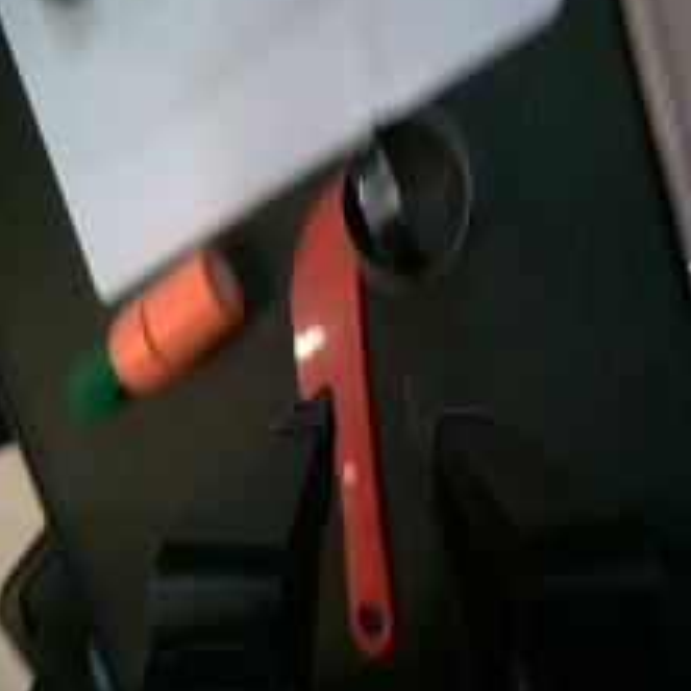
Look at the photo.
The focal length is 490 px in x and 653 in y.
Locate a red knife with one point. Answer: (336, 361)
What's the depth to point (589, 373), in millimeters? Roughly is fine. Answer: 221 millimeters.
